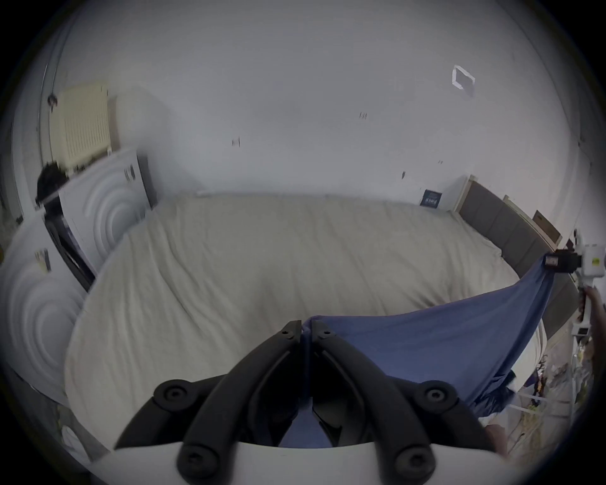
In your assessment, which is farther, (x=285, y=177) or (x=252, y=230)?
(x=285, y=177)

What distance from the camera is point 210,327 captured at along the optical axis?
348 millimetres

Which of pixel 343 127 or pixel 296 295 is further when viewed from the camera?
pixel 343 127

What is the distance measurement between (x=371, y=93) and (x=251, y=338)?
1.116 metres

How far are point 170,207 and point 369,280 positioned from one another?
91.0 cm

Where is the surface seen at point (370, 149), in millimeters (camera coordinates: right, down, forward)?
(366, -516, 858)

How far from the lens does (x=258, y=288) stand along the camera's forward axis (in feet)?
1.480

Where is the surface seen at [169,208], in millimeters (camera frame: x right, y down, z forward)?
(-646, -166, 707)

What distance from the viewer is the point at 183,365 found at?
0.879ft

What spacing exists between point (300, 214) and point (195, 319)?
558mm

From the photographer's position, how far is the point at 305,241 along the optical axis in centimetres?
61.4

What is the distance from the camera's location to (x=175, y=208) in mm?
710

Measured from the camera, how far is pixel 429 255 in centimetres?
62.3

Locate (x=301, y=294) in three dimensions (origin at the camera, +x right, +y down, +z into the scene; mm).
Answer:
(-5, 132, 449)

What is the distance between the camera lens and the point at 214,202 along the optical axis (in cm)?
78.2

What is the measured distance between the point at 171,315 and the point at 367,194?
3.625 ft

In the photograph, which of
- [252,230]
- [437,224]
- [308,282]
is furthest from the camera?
[437,224]

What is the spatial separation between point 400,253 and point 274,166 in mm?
750

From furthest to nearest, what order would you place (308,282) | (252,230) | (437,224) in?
(437,224), (252,230), (308,282)

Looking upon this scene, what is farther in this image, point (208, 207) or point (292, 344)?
point (208, 207)

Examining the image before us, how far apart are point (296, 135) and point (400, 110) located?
597mm

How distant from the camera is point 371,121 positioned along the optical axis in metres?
0.760

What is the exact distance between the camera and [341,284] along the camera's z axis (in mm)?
486
